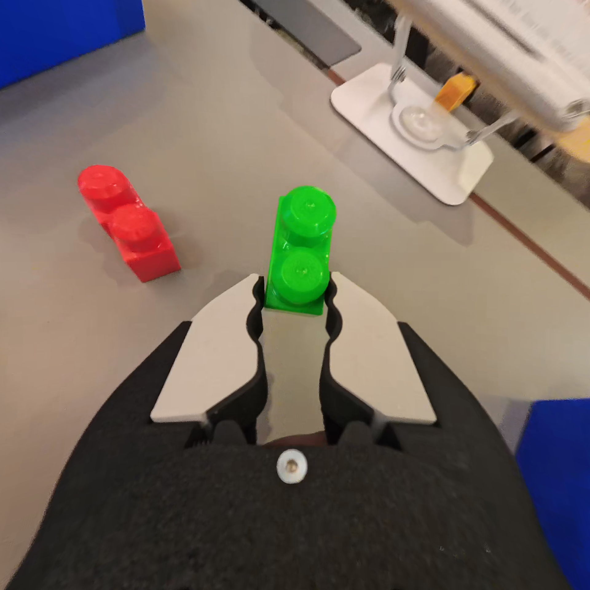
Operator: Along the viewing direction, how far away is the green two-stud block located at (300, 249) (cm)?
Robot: 11.5 cm
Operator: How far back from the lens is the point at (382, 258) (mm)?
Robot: 265 mm
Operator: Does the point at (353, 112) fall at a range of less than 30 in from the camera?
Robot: yes
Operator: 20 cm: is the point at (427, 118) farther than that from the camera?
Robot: yes
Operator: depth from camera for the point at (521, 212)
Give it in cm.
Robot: 35.4 cm
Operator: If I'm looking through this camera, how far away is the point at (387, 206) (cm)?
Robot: 29.2 cm
